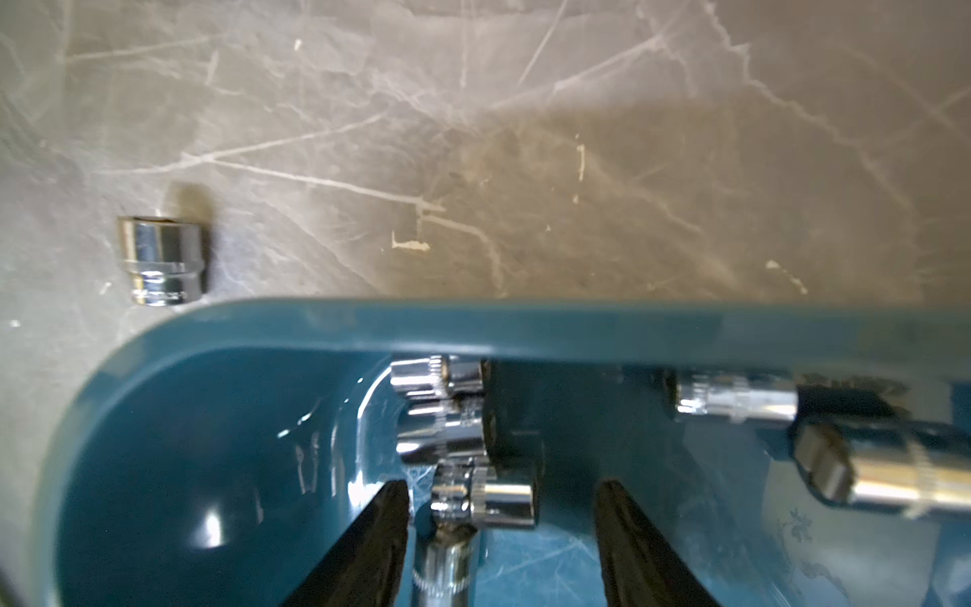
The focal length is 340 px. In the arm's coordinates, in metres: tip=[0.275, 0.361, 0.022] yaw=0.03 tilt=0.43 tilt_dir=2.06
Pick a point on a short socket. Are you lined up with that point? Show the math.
Short socket: at (486, 504)
Spot straight below the gripper: (493, 499)
Gap right in the picture ≈ -0.001 m
Gap up in the picture ≈ 0.001 m
Picture right, in the arm's axes = (cos(yaw), sin(yaw)) = (cos(0.03), sin(0.03)) = (1.000, 0.030)
Picture up, in the arm's axes = (-sin(yaw), cos(yaw)) = (-0.030, 1.000)
Move = gap right × picture right + gap up × picture up = -0.001 × (1.000, 0.030) + 0.001 × (-0.030, 1.000) = (-0.001, 0.001) m
Goal = tip + move = (0.275, 0.361) + (-0.001, 0.001) = (0.274, 0.362) m
Length of the move = √((-0.001)² + 0.001²) = 0.001 m
Lined up (within 0.02 m)? 0.001 < 0.02, so yes
